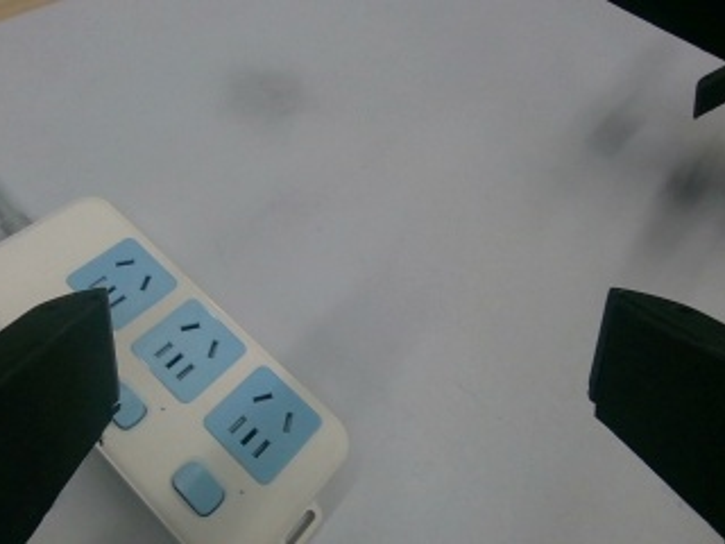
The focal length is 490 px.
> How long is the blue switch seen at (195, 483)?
1.9 cm
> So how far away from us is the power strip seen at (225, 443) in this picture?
18.1 cm
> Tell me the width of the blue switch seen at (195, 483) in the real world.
1.2 cm
